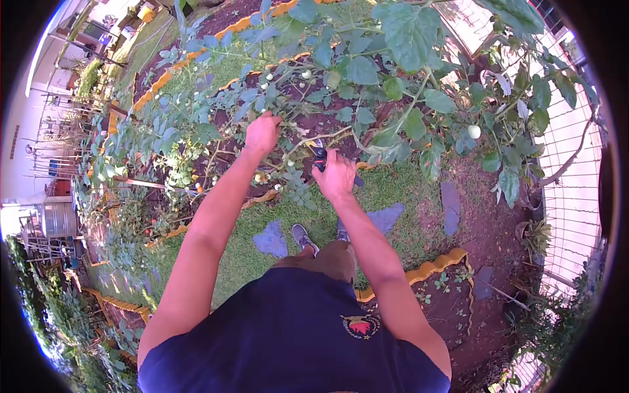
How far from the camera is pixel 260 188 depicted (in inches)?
52.86

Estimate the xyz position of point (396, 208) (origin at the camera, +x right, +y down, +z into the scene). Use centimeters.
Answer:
(65.2, 11.4, 136.7)

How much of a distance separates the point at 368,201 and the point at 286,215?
0.604 metres

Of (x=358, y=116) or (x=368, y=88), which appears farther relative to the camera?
(x=358, y=116)

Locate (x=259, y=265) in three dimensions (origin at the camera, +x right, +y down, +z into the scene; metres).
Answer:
(-0.380, 0.578, 1.486)

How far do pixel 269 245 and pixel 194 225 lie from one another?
119.6 cm

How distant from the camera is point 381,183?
4.502ft

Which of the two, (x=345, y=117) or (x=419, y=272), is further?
(x=419, y=272)

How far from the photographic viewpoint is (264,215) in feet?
4.917

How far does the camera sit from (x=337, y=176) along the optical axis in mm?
486

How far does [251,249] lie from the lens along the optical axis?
59.31 inches

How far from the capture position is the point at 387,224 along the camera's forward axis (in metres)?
1.372

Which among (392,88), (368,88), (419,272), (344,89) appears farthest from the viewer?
(419,272)

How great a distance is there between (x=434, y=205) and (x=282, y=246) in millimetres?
1222

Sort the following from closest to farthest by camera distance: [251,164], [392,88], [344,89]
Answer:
[392,88]
[344,89]
[251,164]

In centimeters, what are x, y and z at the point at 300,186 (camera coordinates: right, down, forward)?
(-2.4, -1.9, 67.0)

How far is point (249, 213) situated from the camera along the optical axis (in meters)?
1.515

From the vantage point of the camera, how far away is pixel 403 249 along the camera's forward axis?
1359 mm

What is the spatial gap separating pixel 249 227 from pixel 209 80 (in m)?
1.448

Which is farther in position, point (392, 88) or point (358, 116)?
point (358, 116)

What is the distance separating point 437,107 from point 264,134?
376mm

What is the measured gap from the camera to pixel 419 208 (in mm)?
1339

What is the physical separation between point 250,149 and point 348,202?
262 millimetres
